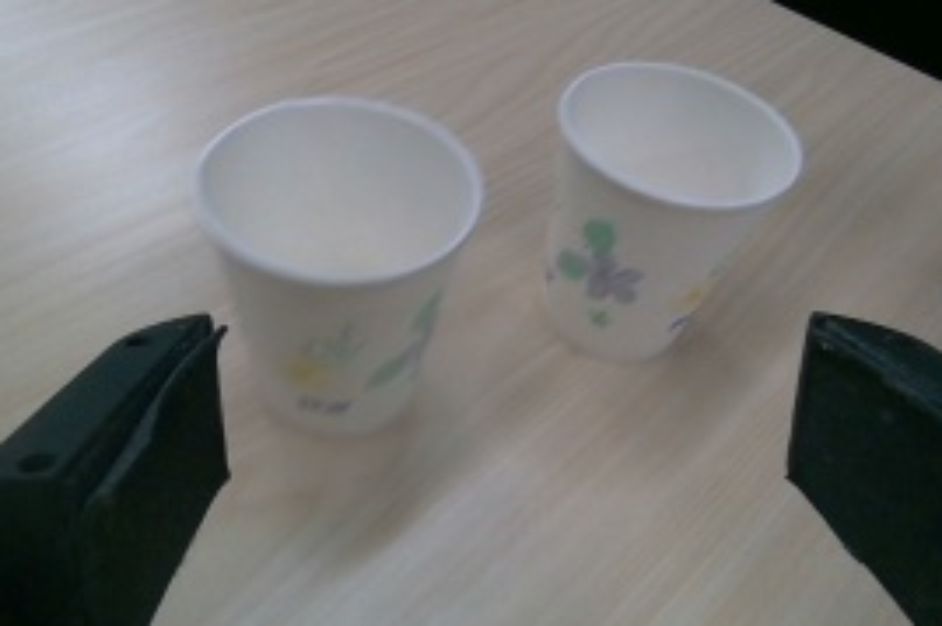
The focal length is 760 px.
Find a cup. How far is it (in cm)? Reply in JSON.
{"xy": [677, 162], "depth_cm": 25.8}
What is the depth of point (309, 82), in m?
0.363
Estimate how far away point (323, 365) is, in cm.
20.7
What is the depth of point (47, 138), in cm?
31.5
